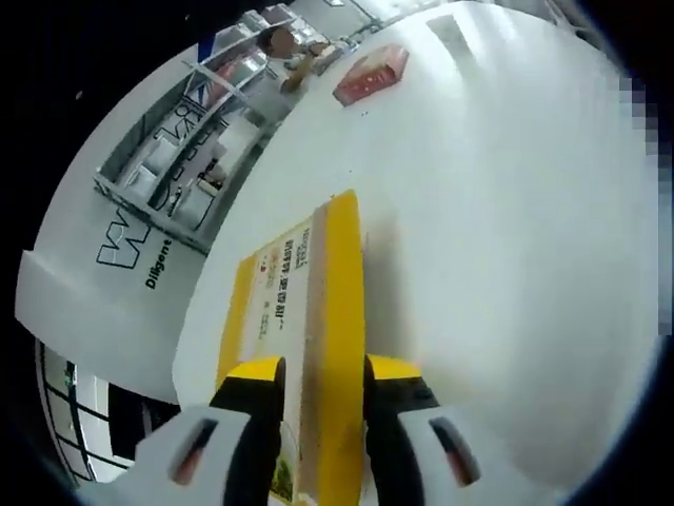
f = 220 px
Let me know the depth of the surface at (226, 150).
1.75m
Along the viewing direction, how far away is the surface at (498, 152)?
0.15m
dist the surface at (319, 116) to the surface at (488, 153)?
0.52m
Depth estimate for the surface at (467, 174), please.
0.17m
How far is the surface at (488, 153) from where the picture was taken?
0.16m
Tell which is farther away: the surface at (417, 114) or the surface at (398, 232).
The surface at (417, 114)
